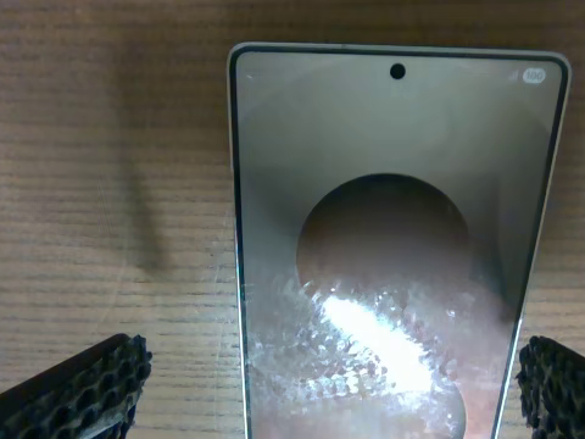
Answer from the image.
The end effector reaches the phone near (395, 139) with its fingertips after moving 1 inch right, 2 inches up and 1 inch forward.
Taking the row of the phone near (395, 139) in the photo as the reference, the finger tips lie below it.
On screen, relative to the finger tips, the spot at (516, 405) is lower.
